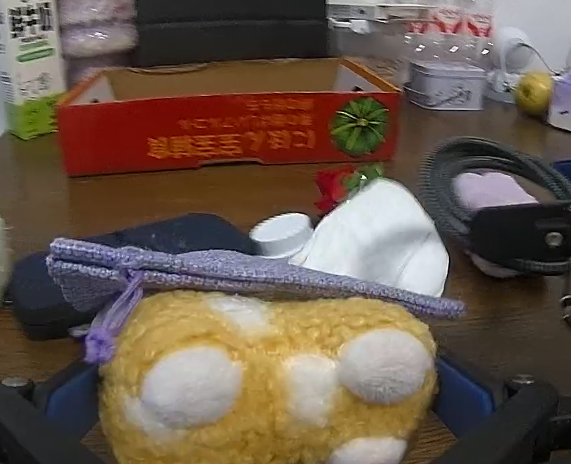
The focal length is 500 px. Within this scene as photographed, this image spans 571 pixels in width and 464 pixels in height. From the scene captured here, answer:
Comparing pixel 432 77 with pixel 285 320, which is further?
pixel 432 77

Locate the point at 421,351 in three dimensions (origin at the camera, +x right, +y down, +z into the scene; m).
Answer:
(0.034, 0.030, 0.121)

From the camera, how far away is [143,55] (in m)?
0.63

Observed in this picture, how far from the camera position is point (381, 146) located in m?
0.48

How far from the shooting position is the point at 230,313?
0.12 metres

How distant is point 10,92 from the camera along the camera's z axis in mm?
564

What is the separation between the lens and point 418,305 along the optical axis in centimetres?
14.9

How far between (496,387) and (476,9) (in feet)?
2.65

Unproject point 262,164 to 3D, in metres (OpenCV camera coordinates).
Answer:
(-0.022, -0.064, 0.476)

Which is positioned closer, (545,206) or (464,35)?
(545,206)

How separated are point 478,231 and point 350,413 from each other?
0.308 feet

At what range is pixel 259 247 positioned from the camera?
304 millimetres

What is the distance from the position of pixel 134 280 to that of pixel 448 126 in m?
0.58

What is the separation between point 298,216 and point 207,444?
0.22 metres

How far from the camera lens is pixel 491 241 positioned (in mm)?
175

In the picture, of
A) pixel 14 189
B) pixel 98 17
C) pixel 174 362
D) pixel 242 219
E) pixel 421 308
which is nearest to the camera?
pixel 174 362

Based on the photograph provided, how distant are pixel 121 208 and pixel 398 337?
12.68 inches

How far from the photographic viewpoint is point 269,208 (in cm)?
39.5

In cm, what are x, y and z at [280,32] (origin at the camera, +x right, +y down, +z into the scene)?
(-0.6, -26.9, 64.2)

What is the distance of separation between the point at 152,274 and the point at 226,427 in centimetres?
4.6

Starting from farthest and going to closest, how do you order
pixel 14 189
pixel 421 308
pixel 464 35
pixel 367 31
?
pixel 464 35
pixel 367 31
pixel 14 189
pixel 421 308

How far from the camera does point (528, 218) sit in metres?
0.16
